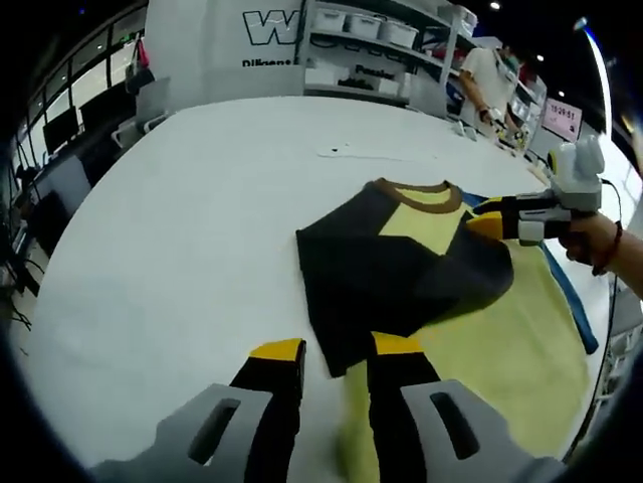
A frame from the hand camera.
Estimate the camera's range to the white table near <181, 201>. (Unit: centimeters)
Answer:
It's about 20.0 cm away.
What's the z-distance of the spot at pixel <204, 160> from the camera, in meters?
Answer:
I'd estimate 0.268 m.
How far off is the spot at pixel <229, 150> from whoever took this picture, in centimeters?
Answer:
The spot at pixel <229, 150> sits about 29.4 cm away.
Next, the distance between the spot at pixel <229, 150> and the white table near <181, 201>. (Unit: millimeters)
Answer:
Best guess: 139 mm.
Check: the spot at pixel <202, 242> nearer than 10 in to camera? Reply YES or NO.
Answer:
YES
